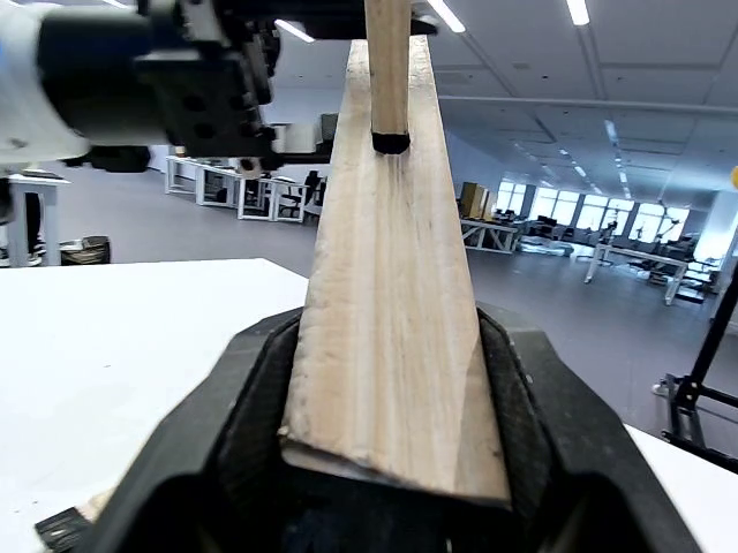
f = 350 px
[request] what depth is pixel <495, 381> at
1) 13.9 centimeters
2) 26.9 centimeters
3) 7.2 centimeters
[reply] 3) 7.2 centimeters
[request] Give me the depth of pixel <443, 340>.
1) 37.4 centimeters
2) 3.6 centimeters
3) 17.1 centimeters
4) 7.8 centimeters
[reply] 4) 7.8 centimeters
[request] Estimate depth: pixel <409, 138>.
1) 11.6 centimeters
2) 5.8 centimeters
3) 2.9 centimeters
4) 23.3 centimeters
[reply] 1) 11.6 centimeters
[request] What's the distance between pixel <91, 67> and pixel <175, 29>?
1) 12.9 centimeters
2) 3.8 centimeters
3) 7.0 centimeters
[reply] 2) 3.8 centimeters
